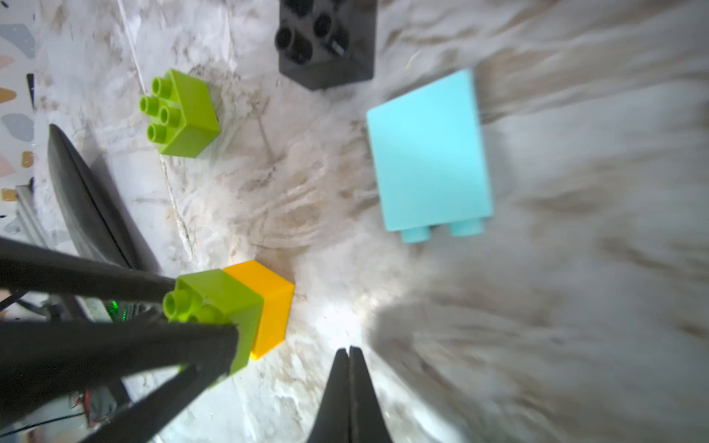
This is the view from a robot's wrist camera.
- If the loose lime brick at (184, 114) is nudged a bit to the right in the camera view, does the horizontal gap between it and the black brick at (325, 42) shrink?
a. no
b. yes
- b
- Does the loose lime brick at (184, 114) fail to be nearer the camera than the black brick at (325, 42)?
a. yes
b. no
- a
- Which of the black brick at (325, 42) or the light blue brick at (429, 153) has the larger y coordinate if y increases downward in the image?
a. the light blue brick
b. the black brick
- a
- If a depth cutoff kept only the closer of the black brick at (325, 42) and the loose lime brick at (184, 114), would the black brick at (325, 42) be kept?
a. yes
b. no
- a
- If this image were shown on a transparent display and viewed from its back, is the black brick at (325, 42) to the left or right of the loose lime brick at (184, 114)?
a. left
b. right
- a
